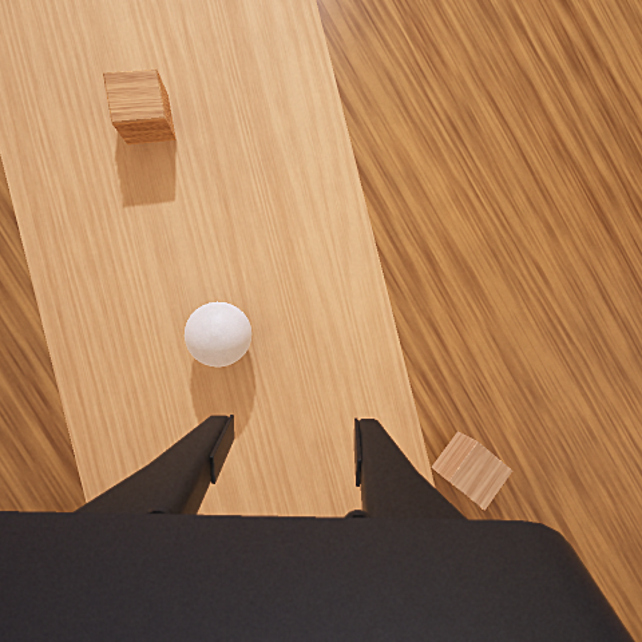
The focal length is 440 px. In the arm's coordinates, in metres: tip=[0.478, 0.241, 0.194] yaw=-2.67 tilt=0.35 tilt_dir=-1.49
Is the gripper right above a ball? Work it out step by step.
Ball: pixel (217, 335)
Spot straight below the gripper: (283, 381)
Offset right in the image ≈ -0.039 m
Offset up in the image ≈ 0.029 m
Image right, in the arm's axes = (cos(yaw), sin(yaw)) = (cos(-2.67), sin(-2.67)) = (-0.891, -0.454)
Image up, in the arm's axes = (-sin(yaw), cos(yaw)) = (0.454, -0.891)
Move = offset right · image right + offset up · image up = -0.039 · (-0.891, -0.454) + 0.029 · (0.454, -0.891) = (0.048, -0.008) m
Target = tip + move = (0.478, 0.241) + (0.048, -0.008) = (0.526, 0.233) m
Length of the move = √(0.048² + (-0.008)²) = 0.049 m
Lined up (within 0.02 m)? 0.049 ≥ 0.02, so no
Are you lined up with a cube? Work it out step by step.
Cube: pixel (472, 470)
Spot straight below the gripper: (283, 381)
Offset right in the image ≈ 0.123 m
Offset up in the image ≈ -0.052 m
Image right, in the arm's axes = (cos(yaw), sin(yaw)) = (cos(-2.67), sin(-2.67)) = (-0.891, -0.454)
Image up, in the arm's axes = (-sin(yaw), cos(yaw)) = (0.454, -0.891)
Move = offset right · image right + offset up · image up = 0.123 · (-0.891, -0.454) + (-0.052) · (0.454, -0.891) = (-0.133, -0.010) m
Target = tip + move = (0.478, 0.241) + (-0.133, -0.010) = (0.345, 0.231) m
Length of the move = √((-0.133)² + (-0.010)²) = 0.133 m
Lined up (within 0.02 m)? 0.133 ≥ 0.02, so no
